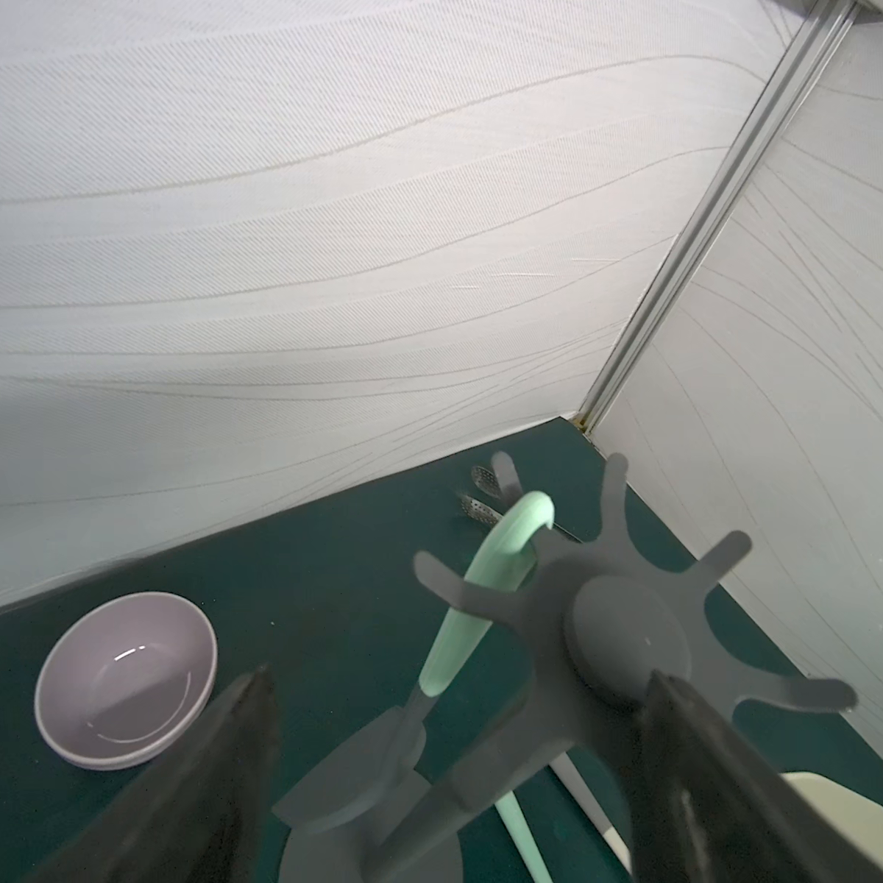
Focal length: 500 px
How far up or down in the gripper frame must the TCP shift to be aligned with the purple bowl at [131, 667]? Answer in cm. Down: 25.5 cm
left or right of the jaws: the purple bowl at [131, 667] Left
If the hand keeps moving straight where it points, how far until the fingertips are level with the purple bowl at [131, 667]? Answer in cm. 21.3 cm
